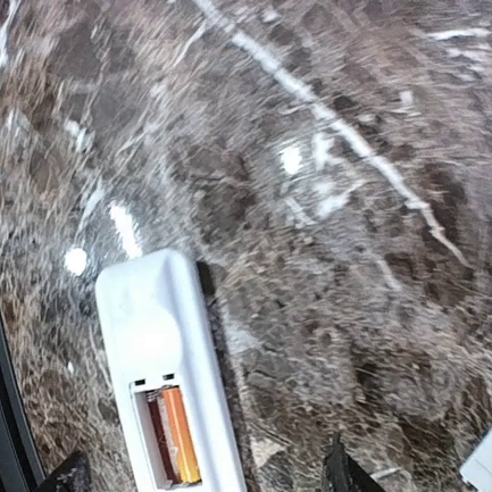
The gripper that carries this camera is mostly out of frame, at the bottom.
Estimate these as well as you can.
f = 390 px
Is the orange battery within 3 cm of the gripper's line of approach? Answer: No.
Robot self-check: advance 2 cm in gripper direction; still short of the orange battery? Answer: Yes.
